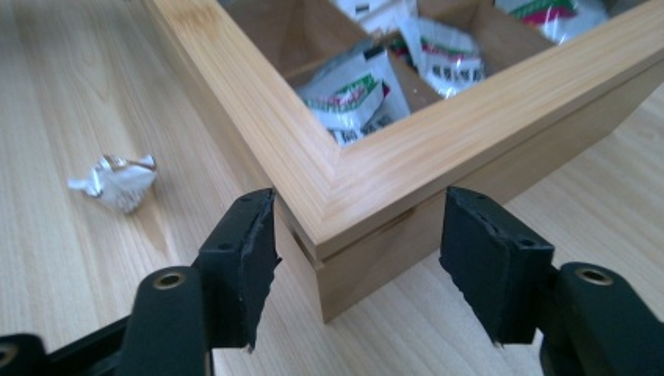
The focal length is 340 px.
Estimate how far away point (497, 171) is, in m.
0.127
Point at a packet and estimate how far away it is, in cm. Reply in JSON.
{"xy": [118, 182], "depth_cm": 17.8}
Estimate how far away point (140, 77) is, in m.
0.266
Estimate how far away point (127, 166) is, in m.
0.179
